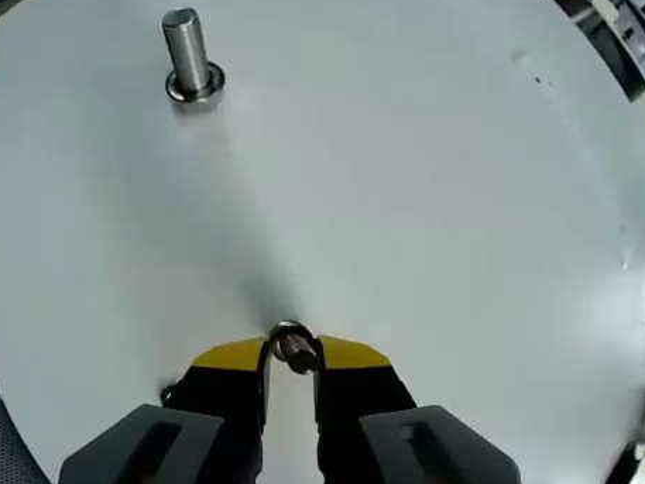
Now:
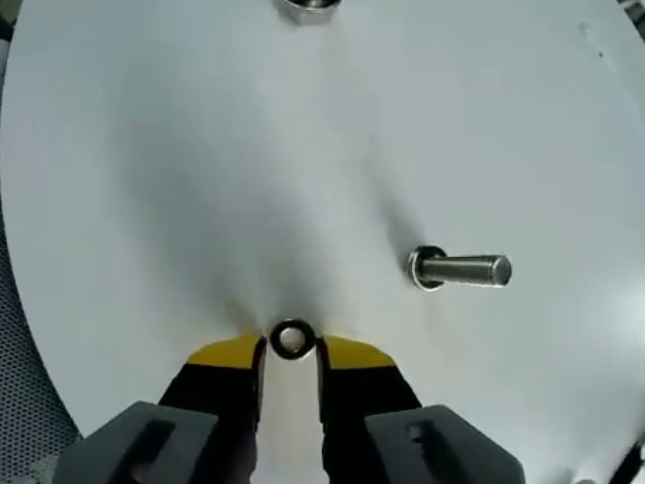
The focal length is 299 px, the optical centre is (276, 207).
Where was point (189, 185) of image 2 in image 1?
[96, 270]
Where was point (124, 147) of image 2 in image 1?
[50, 235]
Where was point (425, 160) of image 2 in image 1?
[298, 239]
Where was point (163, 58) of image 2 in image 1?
[77, 153]
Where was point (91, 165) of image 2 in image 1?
[27, 248]
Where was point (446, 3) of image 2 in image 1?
[347, 62]
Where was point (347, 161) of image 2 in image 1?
[220, 248]
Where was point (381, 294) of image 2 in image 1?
hidden
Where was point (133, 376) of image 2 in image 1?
[70, 419]
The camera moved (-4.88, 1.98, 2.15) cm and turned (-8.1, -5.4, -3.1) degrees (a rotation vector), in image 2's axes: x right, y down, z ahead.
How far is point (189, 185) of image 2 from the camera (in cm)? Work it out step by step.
In image 1: (96, 270)
Lens distortion: too large to triangulate
Depth ≈ 13.6 cm
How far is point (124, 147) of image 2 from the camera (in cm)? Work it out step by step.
In image 1: (50, 235)
Lens distortion: too large to triangulate
Depth ≈ 14.0 cm
